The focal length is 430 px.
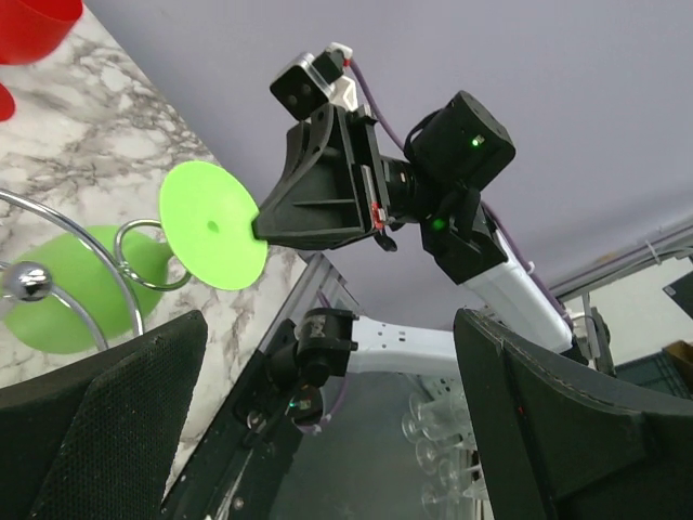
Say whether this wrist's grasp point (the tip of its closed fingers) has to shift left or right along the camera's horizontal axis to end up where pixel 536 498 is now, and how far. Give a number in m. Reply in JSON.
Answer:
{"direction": "right", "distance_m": 0.046}

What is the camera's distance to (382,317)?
0.911 meters

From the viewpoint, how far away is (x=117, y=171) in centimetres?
56.7

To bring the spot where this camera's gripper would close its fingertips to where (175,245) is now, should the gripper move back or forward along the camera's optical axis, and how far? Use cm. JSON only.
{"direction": "forward", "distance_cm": 5.4}

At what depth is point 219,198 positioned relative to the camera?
0.240 m

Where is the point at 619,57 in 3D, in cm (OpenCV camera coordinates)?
(37.6, -28.9, 58.5)

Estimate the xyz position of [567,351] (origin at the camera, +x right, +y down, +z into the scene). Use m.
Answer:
(0.257, 0.101, 0.499)

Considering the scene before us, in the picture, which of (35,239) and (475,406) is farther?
(35,239)

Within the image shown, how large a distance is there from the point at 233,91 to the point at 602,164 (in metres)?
0.620

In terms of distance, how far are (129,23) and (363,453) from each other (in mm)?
825

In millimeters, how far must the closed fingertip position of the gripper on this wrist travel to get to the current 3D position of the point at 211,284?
92

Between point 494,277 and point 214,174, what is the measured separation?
0.305 m

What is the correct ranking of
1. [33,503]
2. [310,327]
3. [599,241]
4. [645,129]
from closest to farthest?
[33,503] → [310,327] → [645,129] → [599,241]

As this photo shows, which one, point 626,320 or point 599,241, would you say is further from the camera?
point 626,320

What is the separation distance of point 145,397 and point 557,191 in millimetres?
726

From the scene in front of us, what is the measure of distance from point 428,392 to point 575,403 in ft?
2.987

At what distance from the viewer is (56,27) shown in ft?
1.287

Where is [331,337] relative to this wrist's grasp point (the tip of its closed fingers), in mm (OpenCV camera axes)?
(-16, 71, 384)

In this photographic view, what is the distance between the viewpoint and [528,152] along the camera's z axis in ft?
2.217

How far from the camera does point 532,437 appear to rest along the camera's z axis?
3.50 inches

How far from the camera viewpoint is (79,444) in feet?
0.256

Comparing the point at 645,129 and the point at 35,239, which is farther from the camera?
the point at 645,129

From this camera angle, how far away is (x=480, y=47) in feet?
2.031

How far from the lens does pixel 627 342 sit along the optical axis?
2599 mm

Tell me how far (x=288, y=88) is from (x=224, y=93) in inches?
18.13

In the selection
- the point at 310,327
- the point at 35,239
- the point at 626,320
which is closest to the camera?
the point at 35,239

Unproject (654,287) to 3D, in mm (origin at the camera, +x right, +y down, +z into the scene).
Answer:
(1761, 126, 2430)
